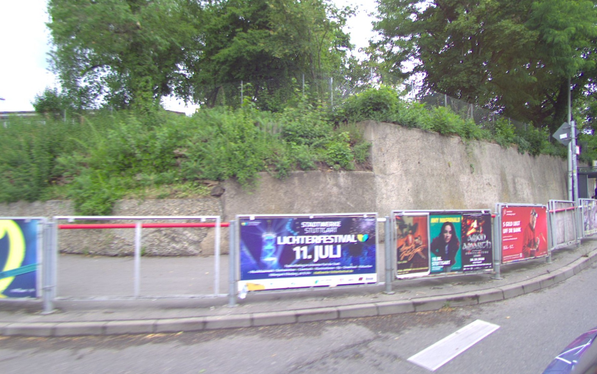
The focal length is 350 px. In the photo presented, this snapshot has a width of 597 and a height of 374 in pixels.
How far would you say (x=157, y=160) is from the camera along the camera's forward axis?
8.41 m

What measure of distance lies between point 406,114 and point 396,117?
0.68 meters

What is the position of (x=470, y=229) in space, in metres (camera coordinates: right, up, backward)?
(2.55, -0.60, -5.30)

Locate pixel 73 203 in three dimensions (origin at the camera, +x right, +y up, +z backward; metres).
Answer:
(-5.05, -0.35, -7.69)

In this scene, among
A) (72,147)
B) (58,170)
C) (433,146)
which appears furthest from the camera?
(433,146)

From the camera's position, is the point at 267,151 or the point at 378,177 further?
the point at 378,177

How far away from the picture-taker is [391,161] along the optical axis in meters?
10.3

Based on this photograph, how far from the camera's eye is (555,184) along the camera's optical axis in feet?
70.5

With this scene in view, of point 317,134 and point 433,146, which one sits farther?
point 433,146

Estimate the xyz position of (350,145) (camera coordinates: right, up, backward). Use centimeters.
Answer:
(137, 104, -925)

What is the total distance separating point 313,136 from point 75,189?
6157 mm

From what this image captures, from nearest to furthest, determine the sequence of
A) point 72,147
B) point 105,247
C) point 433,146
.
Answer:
point 105,247
point 72,147
point 433,146

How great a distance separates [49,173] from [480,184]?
1471cm

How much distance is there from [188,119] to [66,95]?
1063 centimetres

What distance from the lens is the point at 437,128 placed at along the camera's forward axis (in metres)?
12.7

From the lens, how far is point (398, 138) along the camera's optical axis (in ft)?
35.4

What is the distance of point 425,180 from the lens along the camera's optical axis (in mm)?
11448

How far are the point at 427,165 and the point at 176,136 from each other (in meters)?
7.92

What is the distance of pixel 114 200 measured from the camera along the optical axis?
7542 millimetres

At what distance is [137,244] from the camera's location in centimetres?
739

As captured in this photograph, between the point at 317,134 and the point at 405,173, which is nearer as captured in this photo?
the point at 317,134

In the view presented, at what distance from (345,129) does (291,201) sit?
3.20 meters

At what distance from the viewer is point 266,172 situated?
316 inches
